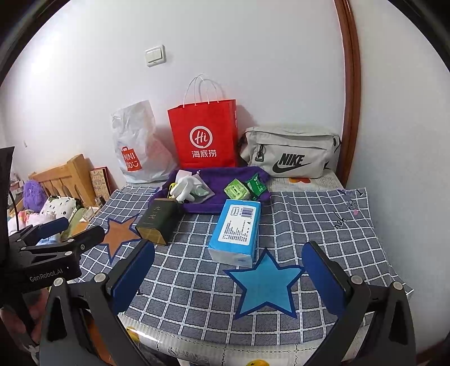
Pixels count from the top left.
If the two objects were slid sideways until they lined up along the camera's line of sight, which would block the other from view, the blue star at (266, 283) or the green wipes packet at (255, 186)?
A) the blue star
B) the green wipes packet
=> A
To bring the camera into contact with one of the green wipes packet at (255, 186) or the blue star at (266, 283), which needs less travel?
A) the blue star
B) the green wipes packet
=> A
